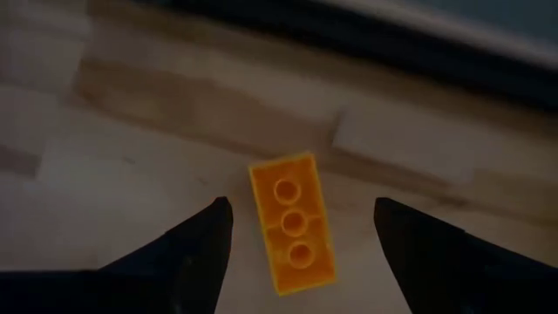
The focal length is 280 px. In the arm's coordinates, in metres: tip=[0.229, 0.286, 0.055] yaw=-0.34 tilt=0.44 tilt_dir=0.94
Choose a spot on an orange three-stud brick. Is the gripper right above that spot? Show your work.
Orange three-stud brick: pixel (292, 221)
Spot straight below the gripper: (293, 202)
Offset right in the picture ≈ 0.000 m
Offset up in the picture ≈ -0.009 m
Picture right, in the arm's axes = (cos(yaw), sin(yaw)) = (cos(-0.34), sin(-0.34)) = (0.943, -0.333)
Picture up, in the arm's axes = (-sin(yaw), cos(yaw)) = (0.333, 0.943)
Move = offset right × picture right + offset up × picture up = 0.000 × (0.943, -0.333) + (-0.009) × (0.333, 0.943) = (-0.003, -0.008) m
Goal = tip + move = (0.229, 0.286) + (-0.003, -0.008) = (0.226, 0.278) m
Distance to move = √((-0.003)² + (-0.008)²) = 0.009 m
Lined up (within 0.02 m)? 0.009 < 0.02, so yes
